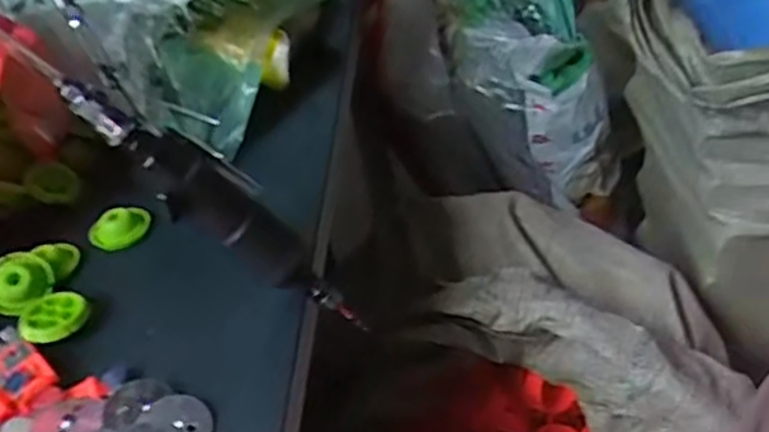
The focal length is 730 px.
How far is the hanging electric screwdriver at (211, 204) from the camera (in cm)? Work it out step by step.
Edge pixels: (55, 82), (367, 330)
Physical size parallel to the image plane ≈ 27.0 cm
Apparent size = √((367 - 55)² + (330 - 82)²) = 399 px
Depth = focal length · physical size / apparent size = 730 · 27.0 / 399 = 49.4 cm
